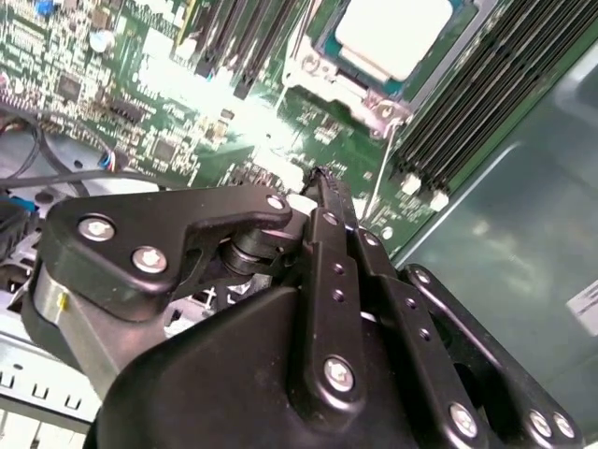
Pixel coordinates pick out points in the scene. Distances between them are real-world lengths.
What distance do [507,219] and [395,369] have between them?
13.3cm

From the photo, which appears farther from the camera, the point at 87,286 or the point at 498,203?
the point at 498,203

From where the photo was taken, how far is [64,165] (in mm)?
241

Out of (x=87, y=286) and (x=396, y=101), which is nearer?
(x=87, y=286)

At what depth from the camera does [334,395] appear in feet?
0.20

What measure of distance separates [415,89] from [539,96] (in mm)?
67

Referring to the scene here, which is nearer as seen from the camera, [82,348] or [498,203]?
[82,348]

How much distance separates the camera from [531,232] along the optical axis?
0.17 m

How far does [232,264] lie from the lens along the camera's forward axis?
0.12 m

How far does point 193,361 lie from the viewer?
62mm

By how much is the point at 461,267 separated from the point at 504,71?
0.339 ft

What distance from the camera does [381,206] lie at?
23.5 centimetres

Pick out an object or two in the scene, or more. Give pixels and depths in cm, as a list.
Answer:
- cpu (392,32): 17.4 cm
- thin socket lever (380,174): 22.1 cm

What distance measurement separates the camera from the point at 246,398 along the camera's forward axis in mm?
61

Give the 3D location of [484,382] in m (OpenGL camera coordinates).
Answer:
(0.050, -0.043, -0.098)

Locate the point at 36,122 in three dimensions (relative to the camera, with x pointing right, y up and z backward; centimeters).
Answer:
(-14.5, 5.5, -20.4)

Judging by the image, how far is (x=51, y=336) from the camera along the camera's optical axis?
7.9 cm

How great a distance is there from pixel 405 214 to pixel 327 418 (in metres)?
0.19
